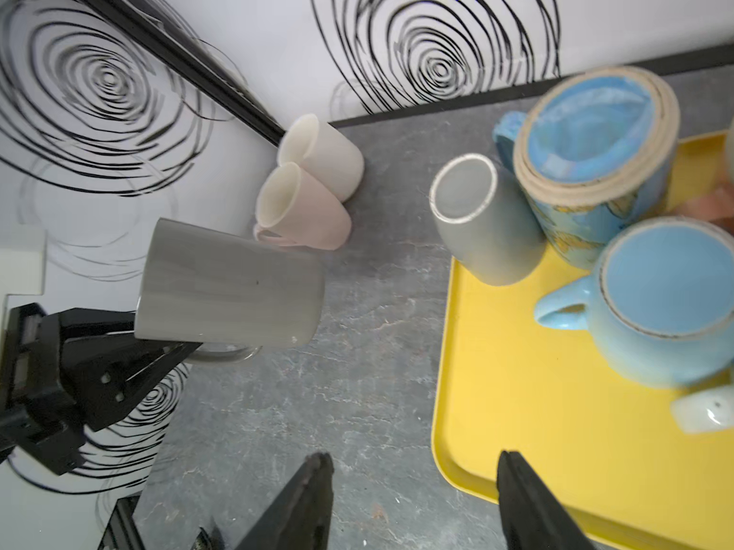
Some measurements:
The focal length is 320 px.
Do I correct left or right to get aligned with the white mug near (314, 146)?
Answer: Left
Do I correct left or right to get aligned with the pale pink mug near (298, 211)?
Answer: Left
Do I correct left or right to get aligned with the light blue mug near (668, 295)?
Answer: Right
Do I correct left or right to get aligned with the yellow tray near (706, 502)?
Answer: Right
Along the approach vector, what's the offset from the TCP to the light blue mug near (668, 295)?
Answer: About 6.7 centimeters
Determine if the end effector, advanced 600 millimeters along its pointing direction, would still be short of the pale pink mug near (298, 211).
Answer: No
